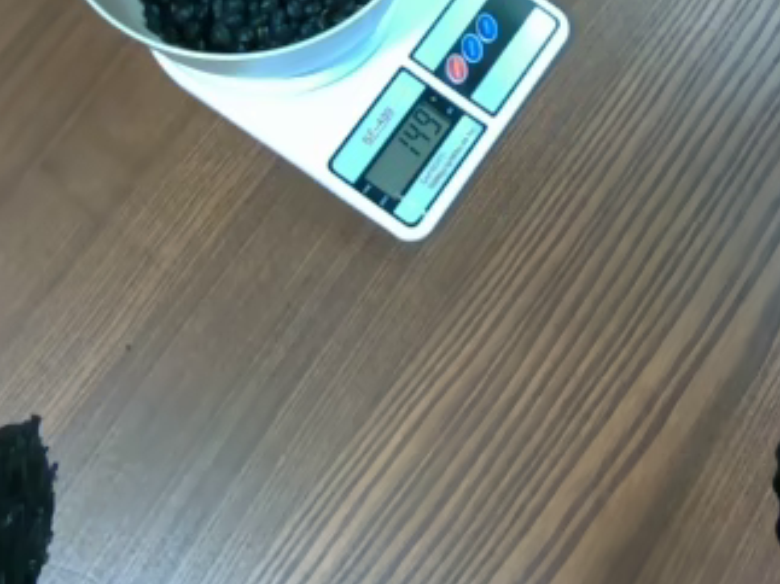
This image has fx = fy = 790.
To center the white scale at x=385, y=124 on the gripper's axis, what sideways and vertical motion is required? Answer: left by 26 mm, then down by 73 mm
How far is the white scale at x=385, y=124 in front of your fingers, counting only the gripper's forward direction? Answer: 308 mm
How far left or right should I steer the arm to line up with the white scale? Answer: left by 26 mm
